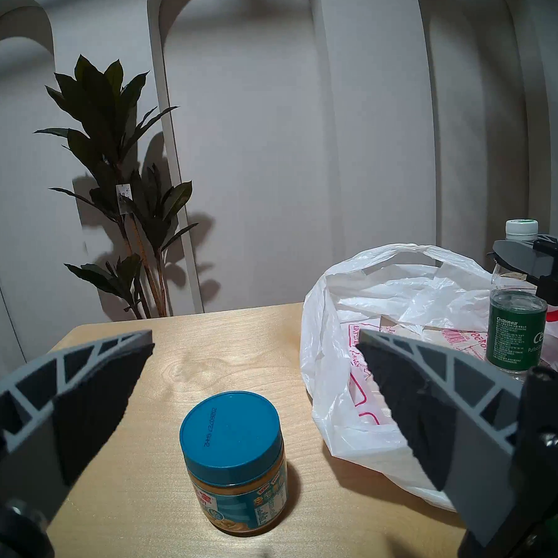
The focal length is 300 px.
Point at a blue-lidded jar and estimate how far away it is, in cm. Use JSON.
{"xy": [231, 440], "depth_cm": 19.8}
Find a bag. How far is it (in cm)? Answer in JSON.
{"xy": [390, 288], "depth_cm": 47.8}
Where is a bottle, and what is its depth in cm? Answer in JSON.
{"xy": [517, 312], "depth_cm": 25.7}
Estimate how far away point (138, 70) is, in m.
1.293
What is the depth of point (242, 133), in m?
1.563
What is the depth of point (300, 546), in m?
0.187
